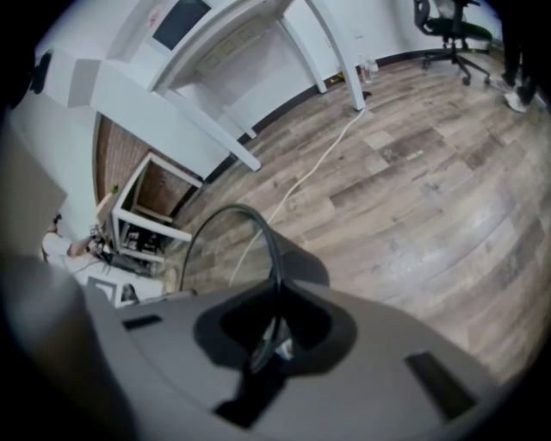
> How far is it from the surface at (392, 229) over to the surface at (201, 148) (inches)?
~53.8 inches
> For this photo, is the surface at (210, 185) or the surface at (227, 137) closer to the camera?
the surface at (227, 137)
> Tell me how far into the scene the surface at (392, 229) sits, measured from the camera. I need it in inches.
~12.8 inches
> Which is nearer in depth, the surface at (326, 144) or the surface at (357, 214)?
the surface at (357, 214)
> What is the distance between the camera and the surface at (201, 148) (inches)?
~37.5 inches
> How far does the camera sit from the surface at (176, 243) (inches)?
~54.1 inches
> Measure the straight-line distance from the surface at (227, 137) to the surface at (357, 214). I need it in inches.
~29.3 inches
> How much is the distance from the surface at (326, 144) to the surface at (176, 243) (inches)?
~74.5 inches
